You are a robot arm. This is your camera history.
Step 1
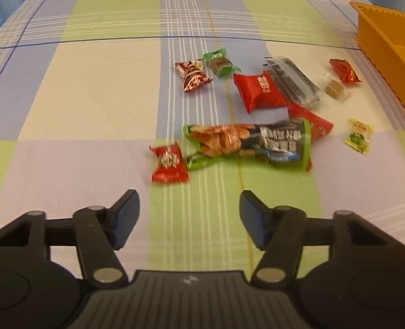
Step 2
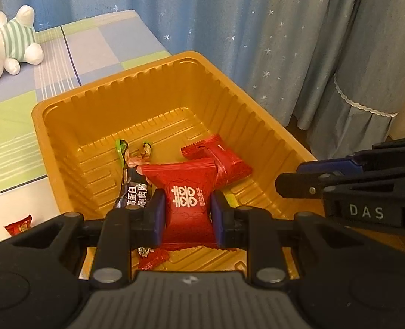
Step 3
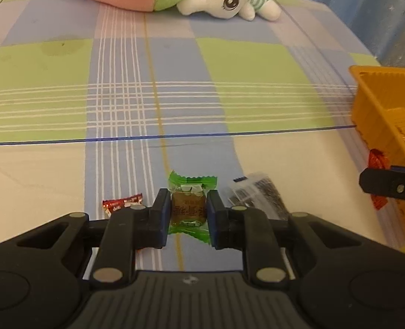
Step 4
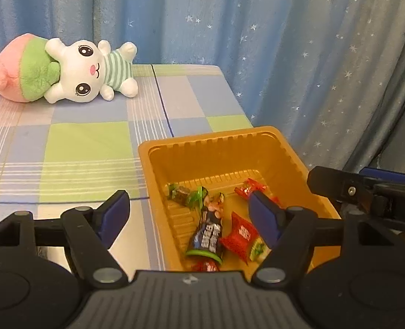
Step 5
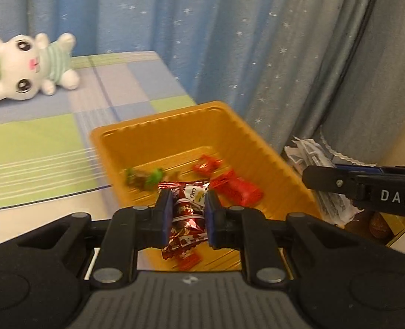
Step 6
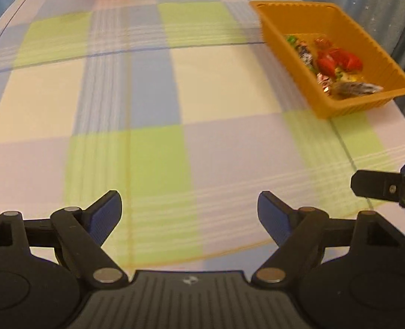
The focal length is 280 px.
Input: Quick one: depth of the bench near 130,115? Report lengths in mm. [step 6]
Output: 369 millimetres
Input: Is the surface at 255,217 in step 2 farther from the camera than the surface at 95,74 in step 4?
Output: nope
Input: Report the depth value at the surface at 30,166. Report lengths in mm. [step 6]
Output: 313 millimetres
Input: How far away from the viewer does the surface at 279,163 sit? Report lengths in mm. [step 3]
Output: 284 millimetres
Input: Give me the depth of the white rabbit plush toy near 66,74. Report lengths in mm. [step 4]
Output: 462 millimetres
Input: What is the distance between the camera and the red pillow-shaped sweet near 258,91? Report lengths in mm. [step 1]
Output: 274 millimetres
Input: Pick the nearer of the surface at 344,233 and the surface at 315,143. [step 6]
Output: the surface at 344,233
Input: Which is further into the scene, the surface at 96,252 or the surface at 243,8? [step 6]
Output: the surface at 243,8
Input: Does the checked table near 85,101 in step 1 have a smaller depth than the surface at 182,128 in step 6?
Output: yep
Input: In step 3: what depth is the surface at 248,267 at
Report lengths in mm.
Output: 69 millimetres
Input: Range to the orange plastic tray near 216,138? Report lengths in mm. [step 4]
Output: 395 millimetres
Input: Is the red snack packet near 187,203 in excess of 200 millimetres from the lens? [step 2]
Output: nope
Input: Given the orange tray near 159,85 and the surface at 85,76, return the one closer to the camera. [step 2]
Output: the orange tray near 159,85
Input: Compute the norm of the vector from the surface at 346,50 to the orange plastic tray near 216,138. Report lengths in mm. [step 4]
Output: 861 millimetres
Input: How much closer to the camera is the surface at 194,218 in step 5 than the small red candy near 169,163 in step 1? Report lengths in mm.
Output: 86 millimetres
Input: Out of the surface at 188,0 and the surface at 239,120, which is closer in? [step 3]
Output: the surface at 239,120
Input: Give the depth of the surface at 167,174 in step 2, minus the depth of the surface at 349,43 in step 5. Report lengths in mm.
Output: -843 millimetres
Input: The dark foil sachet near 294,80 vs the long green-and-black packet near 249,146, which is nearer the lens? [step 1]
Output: the long green-and-black packet
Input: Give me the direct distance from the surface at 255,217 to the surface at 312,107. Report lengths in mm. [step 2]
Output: 1323 millimetres
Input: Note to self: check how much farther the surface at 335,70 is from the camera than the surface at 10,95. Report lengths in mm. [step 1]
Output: 65 millimetres
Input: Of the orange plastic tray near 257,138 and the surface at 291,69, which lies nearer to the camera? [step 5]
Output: the orange plastic tray near 257,138
